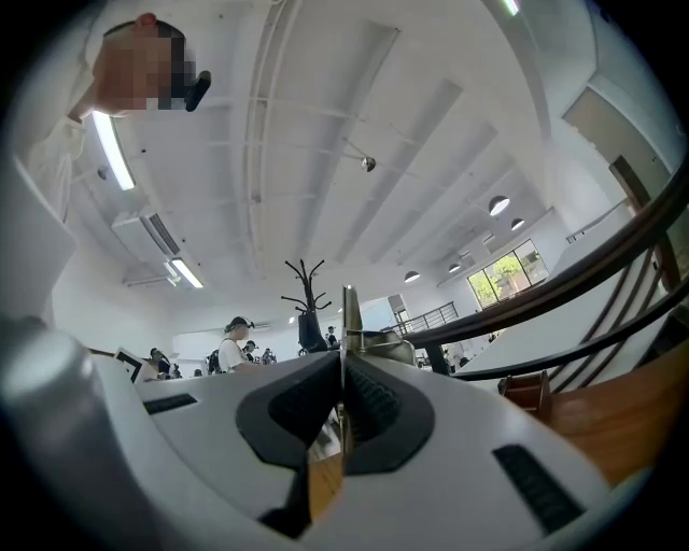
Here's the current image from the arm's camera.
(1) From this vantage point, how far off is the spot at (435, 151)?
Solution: The range from the camera to the spot at (435, 151) is 2.56 metres.
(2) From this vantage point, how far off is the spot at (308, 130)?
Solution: The range from the camera to the spot at (308, 130) is 1.87 metres.
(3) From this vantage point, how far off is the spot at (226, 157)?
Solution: The range from the camera to the spot at (226, 157) is 1.73 metres.
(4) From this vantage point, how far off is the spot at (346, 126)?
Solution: The range from the camera to the spot at (346, 126) is 1.93 metres.
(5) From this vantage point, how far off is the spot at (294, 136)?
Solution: The range from the camera to the spot at (294, 136) is 1.87 metres.
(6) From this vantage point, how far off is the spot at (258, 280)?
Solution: The range from the camera to the spot at (258, 280) is 4.71 metres.
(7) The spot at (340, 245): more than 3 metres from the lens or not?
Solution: Yes.
